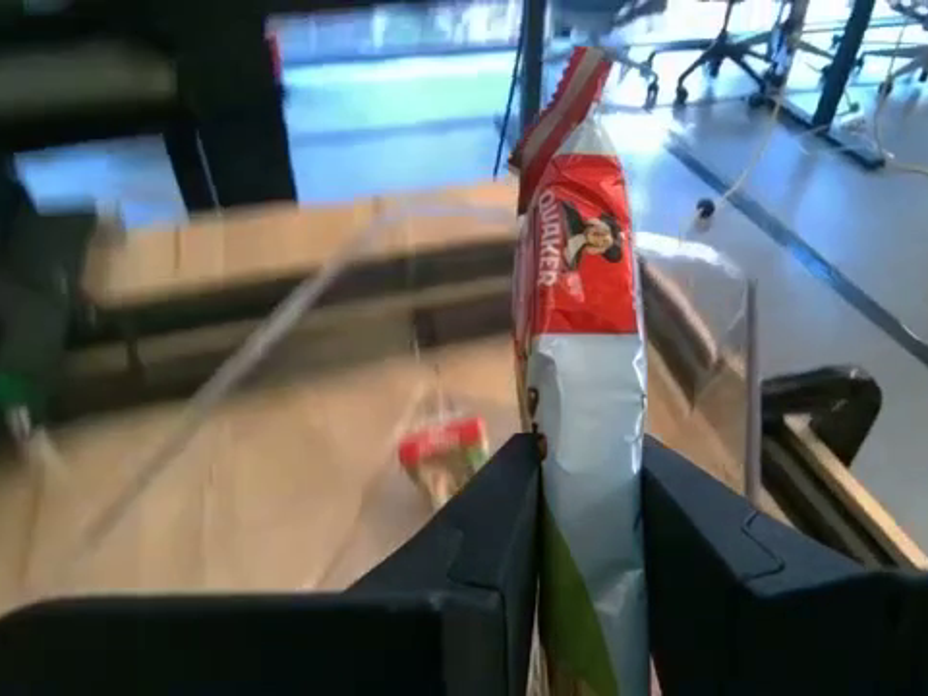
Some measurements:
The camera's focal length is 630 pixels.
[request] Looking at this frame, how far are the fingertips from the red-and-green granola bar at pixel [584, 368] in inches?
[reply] 0.7 inches.
